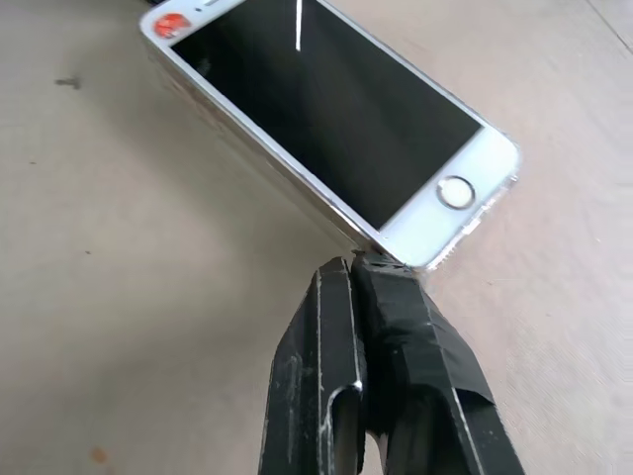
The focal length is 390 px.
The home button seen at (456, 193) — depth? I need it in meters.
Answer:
0.10 meters
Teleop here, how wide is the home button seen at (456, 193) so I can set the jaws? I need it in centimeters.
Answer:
1 centimeter
